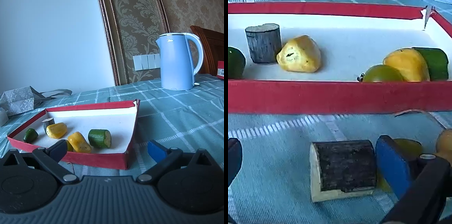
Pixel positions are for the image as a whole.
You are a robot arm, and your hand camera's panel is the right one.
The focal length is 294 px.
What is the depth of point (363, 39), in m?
0.36
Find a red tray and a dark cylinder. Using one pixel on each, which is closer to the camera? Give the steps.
Red tray: at (320, 94), depth: about 22.0 cm
Dark cylinder: at (263, 44), depth: about 28.6 cm
Compare the depths: 22.0 < 28.6
Closer to the camera: red tray
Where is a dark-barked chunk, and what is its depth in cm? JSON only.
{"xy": [344, 171], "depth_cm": 14.0}
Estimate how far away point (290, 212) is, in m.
0.15
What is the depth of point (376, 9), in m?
0.39
